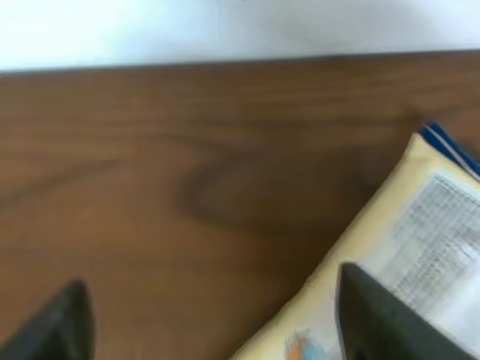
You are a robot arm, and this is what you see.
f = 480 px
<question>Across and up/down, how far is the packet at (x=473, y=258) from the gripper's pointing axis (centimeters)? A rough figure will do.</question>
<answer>It's 14 cm right and 9 cm down.</answer>
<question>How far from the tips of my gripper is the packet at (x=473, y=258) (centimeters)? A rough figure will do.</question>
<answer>It's 22 cm.</answer>
